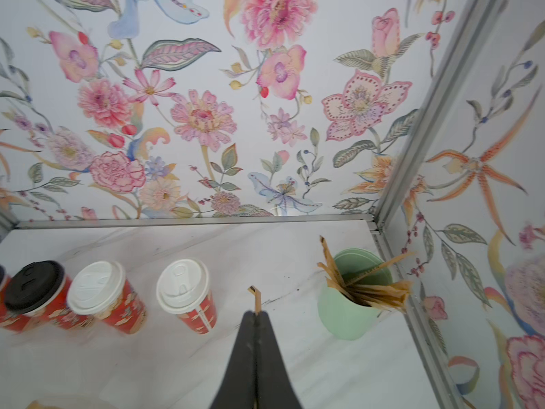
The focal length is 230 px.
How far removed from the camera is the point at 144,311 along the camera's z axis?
487mm

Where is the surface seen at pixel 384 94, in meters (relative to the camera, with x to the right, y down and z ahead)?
(0.229, -0.214, 0.487)

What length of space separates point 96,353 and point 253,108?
58.7 cm

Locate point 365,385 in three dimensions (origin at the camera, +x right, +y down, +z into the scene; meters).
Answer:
(0.166, 0.306, 0.441)

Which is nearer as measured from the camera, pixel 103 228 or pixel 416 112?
pixel 416 112

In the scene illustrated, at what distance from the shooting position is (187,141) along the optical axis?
0.551 meters

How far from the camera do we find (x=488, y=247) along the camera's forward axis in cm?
41.7

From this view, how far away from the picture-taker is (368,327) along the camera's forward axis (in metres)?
0.456

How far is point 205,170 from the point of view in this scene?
61.3 centimetres

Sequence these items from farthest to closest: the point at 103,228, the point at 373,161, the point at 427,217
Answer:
the point at 103,228 → the point at 373,161 → the point at 427,217

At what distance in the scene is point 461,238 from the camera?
1.523 ft

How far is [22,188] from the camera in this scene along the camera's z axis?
0.622 meters

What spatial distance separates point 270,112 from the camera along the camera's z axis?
0.506 metres

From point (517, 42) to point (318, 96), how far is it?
29.3 cm

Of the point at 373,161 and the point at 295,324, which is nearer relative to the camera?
the point at 295,324

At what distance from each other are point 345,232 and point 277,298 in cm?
26.0

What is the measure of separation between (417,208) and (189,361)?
0.599 metres
